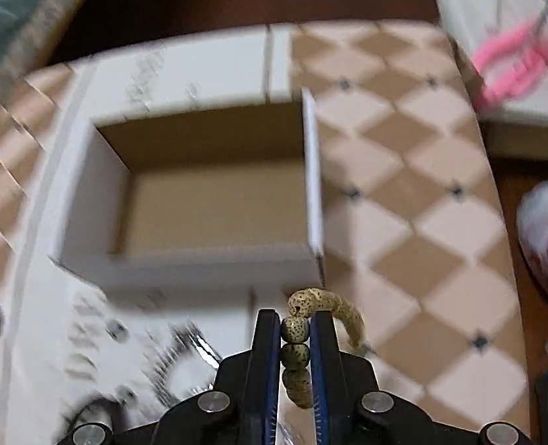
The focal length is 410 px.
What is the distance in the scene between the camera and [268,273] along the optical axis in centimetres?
26.2

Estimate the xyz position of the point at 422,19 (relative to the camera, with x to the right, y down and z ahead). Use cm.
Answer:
(43.8, -61.0, 105.0)

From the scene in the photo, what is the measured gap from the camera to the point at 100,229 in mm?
309

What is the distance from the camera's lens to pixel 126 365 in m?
0.28

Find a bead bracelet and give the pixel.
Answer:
(298,357)

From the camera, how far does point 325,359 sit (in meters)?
0.10

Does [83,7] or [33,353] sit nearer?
[33,353]

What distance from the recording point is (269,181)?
0.33 meters

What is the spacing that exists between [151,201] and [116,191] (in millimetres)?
34

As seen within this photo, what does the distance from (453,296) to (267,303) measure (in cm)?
13.3

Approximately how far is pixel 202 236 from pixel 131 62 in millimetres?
260

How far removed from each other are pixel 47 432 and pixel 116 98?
1.120ft

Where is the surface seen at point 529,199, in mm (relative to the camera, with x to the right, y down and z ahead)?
(494, -44, 676)

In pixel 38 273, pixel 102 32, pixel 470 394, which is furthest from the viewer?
pixel 102 32

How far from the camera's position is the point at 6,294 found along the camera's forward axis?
32.2cm

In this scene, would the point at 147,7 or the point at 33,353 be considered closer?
the point at 33,353

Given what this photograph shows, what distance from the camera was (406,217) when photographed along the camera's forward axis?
0.976 ft

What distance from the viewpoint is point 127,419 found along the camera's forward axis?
0.854ft
